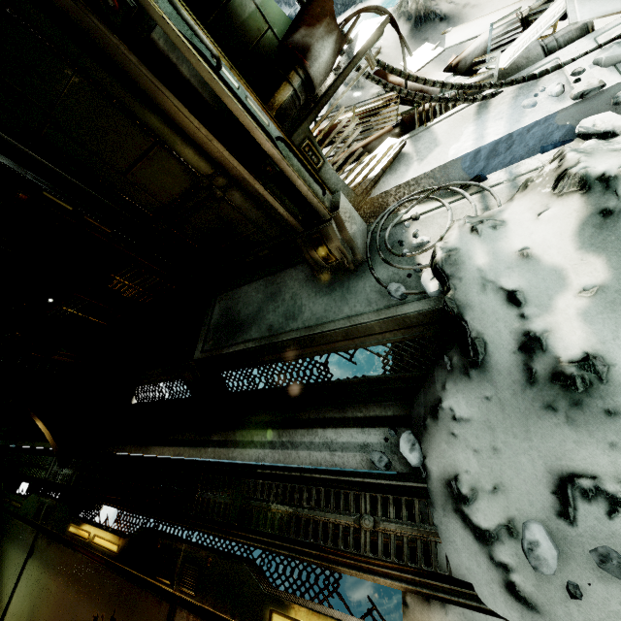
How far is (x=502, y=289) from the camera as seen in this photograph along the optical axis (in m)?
1.62

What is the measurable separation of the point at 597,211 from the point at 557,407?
921mm

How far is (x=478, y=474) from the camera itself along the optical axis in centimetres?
163

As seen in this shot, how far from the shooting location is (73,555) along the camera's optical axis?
12.5 feet

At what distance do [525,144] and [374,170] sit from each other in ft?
3.57

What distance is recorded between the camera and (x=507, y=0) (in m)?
3.38

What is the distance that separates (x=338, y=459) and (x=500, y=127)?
267cm

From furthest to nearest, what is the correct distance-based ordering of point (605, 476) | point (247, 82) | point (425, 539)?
1. point (247, 82)
2. point (425, 539)
3. point (605, 476)

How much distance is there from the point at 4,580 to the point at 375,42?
8037mm

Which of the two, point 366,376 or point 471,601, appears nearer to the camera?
point 471,601

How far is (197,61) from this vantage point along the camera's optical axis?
148 cm

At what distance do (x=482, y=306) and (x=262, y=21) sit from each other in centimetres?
215

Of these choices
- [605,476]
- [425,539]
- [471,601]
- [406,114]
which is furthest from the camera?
[406,114]

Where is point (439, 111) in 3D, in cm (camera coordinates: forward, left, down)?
(263, -109, -169)

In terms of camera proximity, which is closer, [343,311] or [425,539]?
[425,539]

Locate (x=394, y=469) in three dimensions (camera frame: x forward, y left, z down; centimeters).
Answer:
(206, -56, 105)

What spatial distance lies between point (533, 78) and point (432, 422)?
2.47 metres

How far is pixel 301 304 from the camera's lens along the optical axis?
2.64 m

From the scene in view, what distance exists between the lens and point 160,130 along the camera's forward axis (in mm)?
2043

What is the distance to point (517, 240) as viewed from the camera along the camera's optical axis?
1.64 m

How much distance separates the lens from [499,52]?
7.72ft

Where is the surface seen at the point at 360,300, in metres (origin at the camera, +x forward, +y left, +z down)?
(2.27, -0.37, -0.07)
